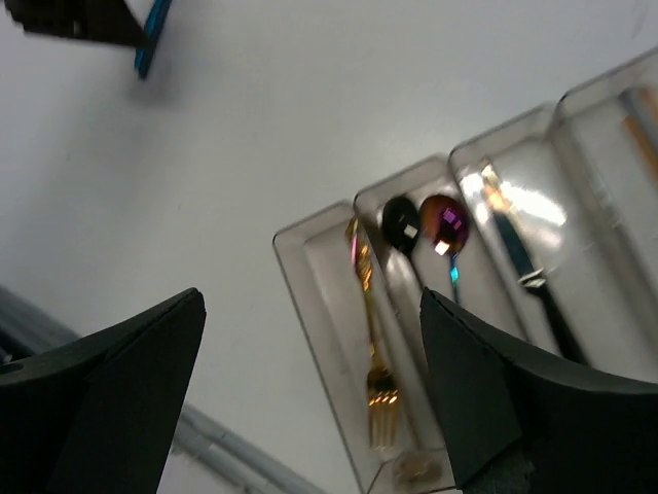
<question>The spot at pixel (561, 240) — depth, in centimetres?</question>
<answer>32.0 cm</answer>
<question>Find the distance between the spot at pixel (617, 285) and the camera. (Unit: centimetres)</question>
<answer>30.6 cm</answer>
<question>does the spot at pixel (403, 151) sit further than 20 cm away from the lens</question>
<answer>Yep</answer>
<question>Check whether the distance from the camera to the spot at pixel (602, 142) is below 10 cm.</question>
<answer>Nope</answer>
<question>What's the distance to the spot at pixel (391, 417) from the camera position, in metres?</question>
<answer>0.357 m</answer>
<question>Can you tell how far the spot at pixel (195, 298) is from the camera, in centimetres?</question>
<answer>13.9 cm</answer>
